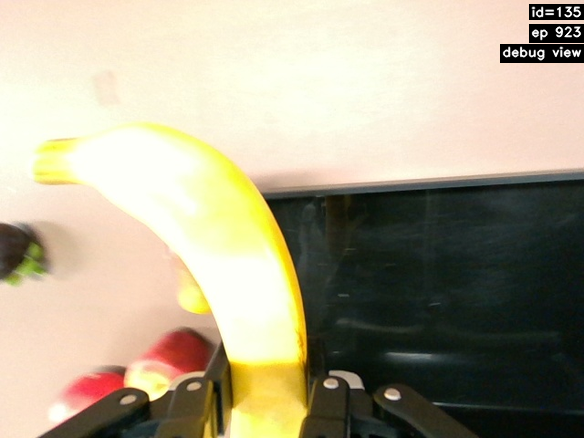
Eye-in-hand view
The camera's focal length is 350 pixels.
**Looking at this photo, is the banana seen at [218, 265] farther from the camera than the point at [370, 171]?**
no

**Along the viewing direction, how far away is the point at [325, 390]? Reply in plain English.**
113 mm or so.

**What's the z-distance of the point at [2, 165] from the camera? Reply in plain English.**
Maybe 375 mm.

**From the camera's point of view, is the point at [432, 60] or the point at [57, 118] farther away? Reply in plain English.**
The point at [57, 118] is the farther one.

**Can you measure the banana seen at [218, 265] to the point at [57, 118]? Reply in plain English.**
About 339 mm, straight-line.

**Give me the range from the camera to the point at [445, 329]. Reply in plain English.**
322 mm or so.

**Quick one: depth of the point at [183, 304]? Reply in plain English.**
About 323 mm from the camera.

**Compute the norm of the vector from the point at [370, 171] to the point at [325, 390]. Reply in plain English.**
Looks like 223 mm.

